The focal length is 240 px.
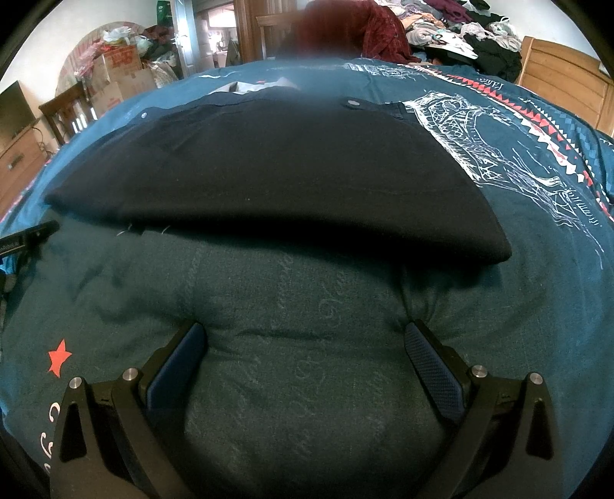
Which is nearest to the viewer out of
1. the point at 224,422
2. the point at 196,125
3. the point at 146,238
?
the point at 224,422

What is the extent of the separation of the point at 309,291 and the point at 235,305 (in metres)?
0.031

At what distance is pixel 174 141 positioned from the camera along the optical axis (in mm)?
169

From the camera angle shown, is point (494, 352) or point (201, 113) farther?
point (201, 113)

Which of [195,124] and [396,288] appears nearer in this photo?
[396,288]

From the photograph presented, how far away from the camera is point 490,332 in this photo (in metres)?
0.077

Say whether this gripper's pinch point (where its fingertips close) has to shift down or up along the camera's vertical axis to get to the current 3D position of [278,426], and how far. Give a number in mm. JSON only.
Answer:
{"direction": "down", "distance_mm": 20}

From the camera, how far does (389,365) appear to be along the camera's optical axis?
7.9 centimetres

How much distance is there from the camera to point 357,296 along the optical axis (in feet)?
0.306

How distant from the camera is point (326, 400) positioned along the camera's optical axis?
0.230 ft

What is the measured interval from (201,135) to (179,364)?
177mm

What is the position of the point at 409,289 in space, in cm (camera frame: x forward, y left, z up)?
(9.7, -4.6, -1.5)

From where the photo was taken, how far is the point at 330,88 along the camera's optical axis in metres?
0.322

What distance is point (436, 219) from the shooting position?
9.9cm

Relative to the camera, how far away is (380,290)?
95 mm

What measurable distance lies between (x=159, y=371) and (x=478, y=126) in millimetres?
384

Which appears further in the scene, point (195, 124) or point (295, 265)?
point (195, 124)

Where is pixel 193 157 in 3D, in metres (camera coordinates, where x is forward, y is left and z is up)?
(0.142, 0.079, 0.069)

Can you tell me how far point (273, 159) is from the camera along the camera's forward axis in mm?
131

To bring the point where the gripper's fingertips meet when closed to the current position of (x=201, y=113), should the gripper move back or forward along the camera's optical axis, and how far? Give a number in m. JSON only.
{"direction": "forward", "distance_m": 0.092}

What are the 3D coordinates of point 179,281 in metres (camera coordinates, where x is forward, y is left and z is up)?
(0.099, 0.058, -0.012)

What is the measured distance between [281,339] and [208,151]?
0.444ft

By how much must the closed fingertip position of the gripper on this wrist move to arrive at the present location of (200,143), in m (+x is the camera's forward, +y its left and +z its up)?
(0.028, 0.084, 0.125)

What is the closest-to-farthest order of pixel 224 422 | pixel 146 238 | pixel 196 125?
pixel 224 422 → pixel 146 238 → pixel 196 125

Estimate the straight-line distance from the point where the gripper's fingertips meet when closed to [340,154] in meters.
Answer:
0.101

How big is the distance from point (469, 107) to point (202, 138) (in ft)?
1.263

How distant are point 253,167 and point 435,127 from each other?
241mm
